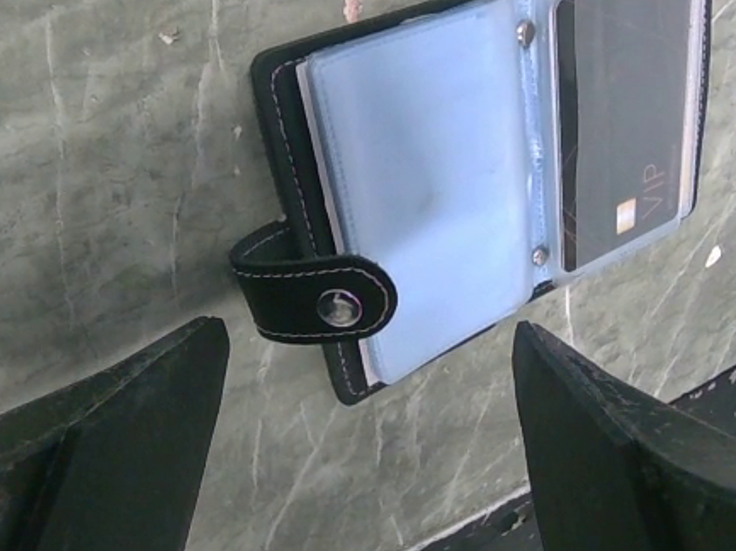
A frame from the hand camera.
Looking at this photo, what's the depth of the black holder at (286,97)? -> 14.7 centimetres from the camera.
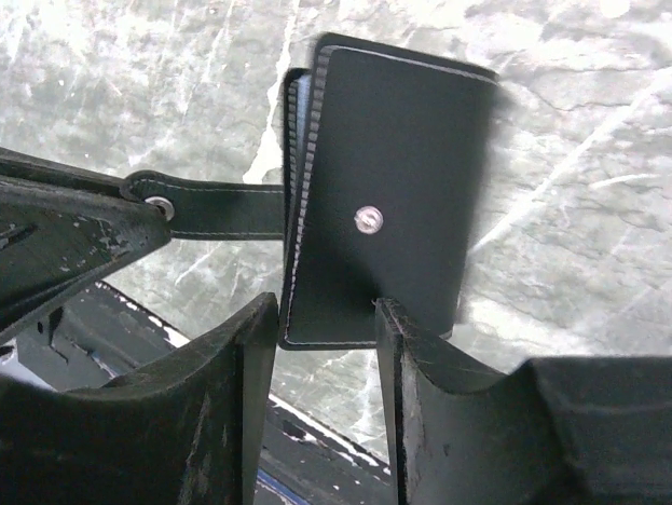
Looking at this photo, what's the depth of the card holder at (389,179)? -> 14.0 centimetres from the camera.
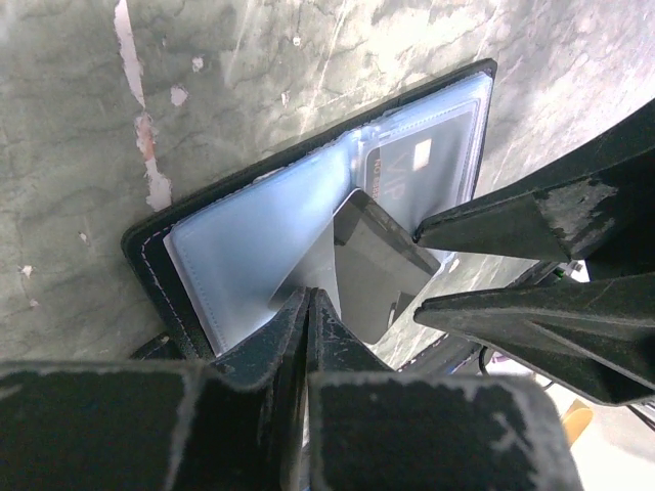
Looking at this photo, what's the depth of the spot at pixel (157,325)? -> 12.1 centimetres from the camera.
